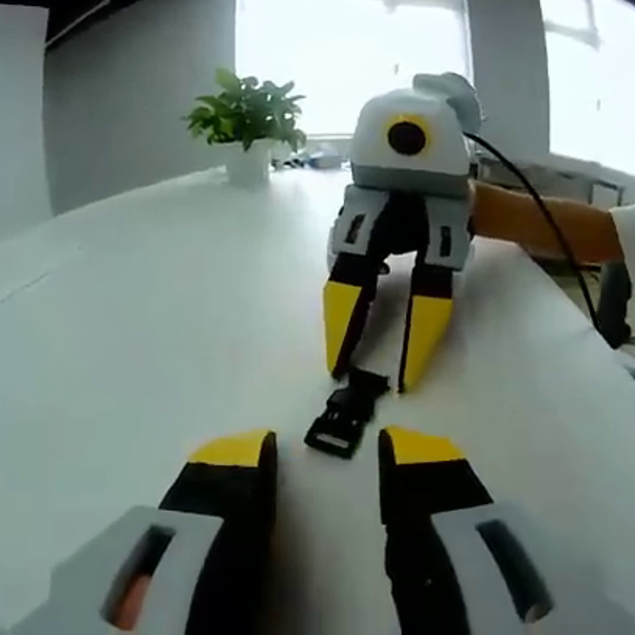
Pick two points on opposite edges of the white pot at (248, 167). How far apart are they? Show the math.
True size ~ 13.0 cm
Edges: (225, 167), (269, 162)
Size in the image = sqrt((269 - 225)**2 + (167 - 162)**2) = 44 px
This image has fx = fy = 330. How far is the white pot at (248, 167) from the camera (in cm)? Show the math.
Depth = focal length * true size / size in the image = 330 * 13.0 / 44 = 97.5 cm
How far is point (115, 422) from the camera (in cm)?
12.7
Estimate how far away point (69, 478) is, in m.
0.091
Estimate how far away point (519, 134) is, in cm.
187.1
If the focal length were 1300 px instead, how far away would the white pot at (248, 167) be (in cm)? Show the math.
Depth = focal length * true size / size in the image = 1300 * 13.0 / 44 = 384.1 cm
